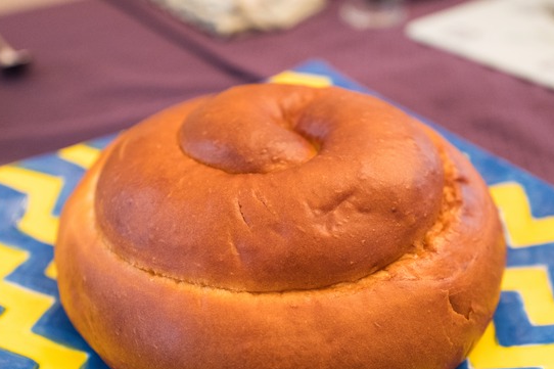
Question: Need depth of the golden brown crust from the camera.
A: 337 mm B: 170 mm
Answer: A

